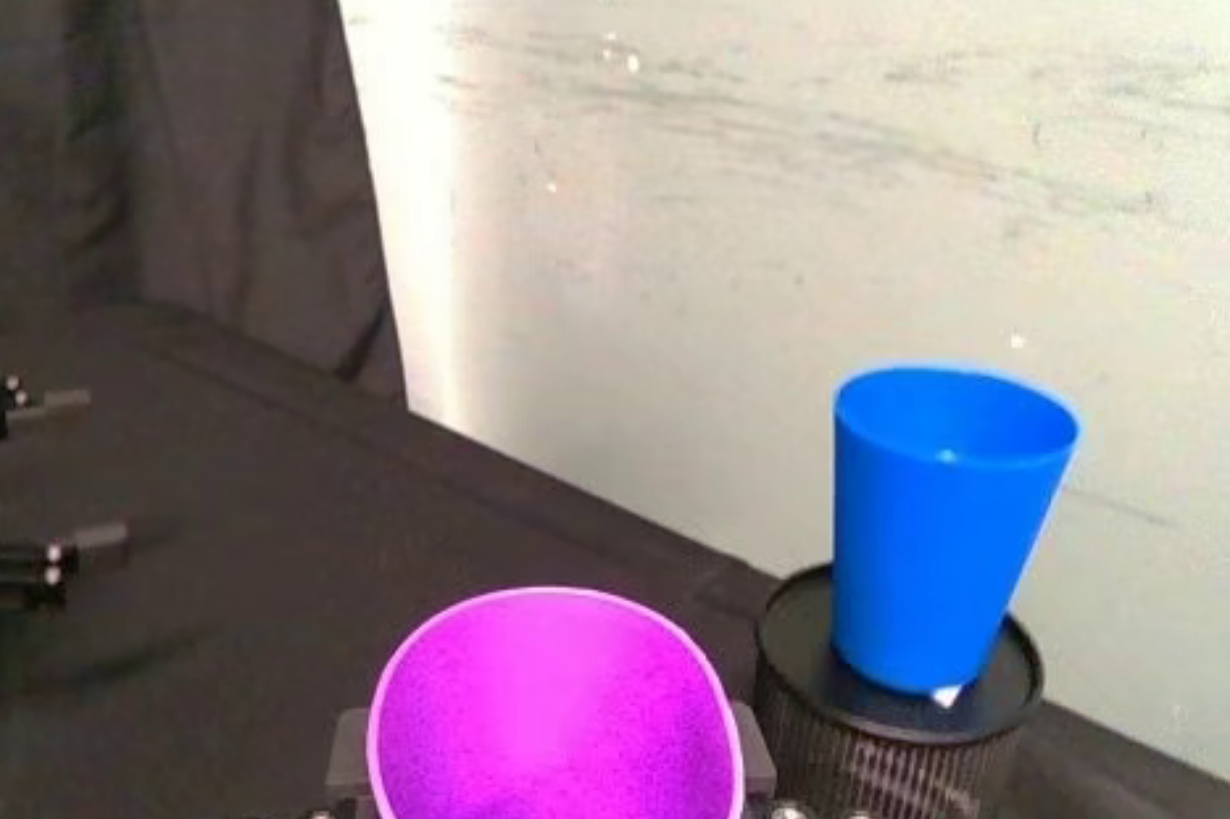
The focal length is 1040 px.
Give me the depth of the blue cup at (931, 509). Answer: 26.9 cm.
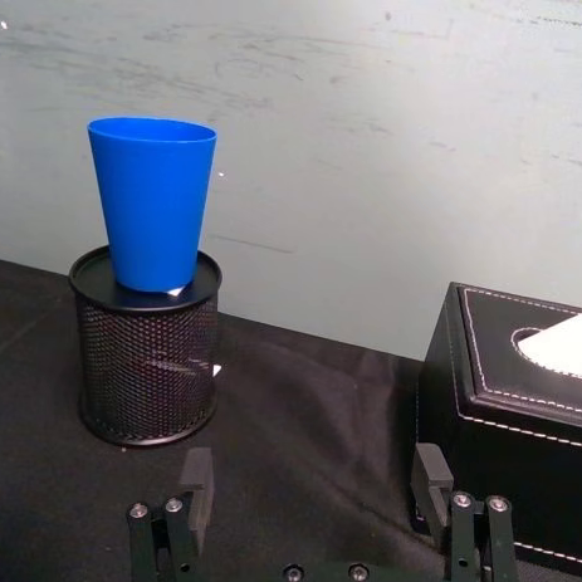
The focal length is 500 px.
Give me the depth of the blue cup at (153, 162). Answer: 22.4 cm.
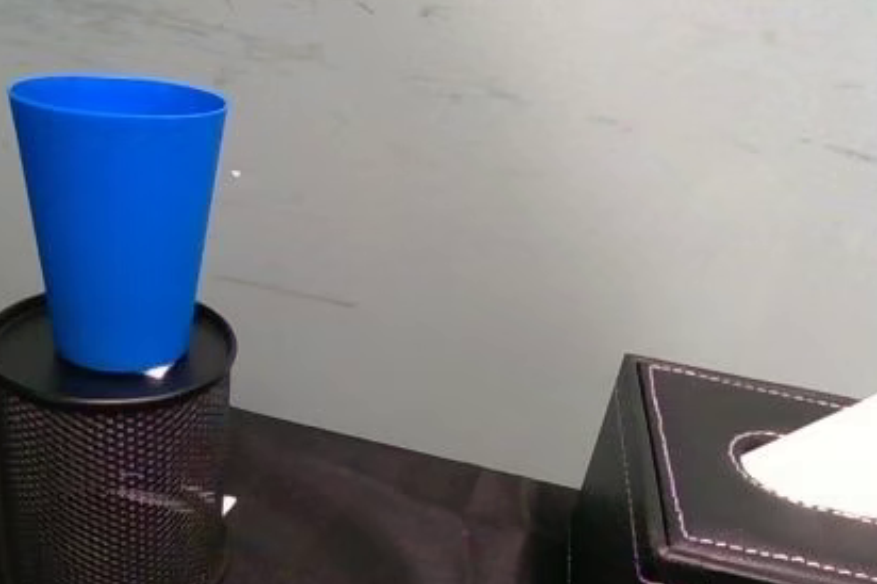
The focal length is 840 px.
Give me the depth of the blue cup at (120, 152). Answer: 22.4 cm.
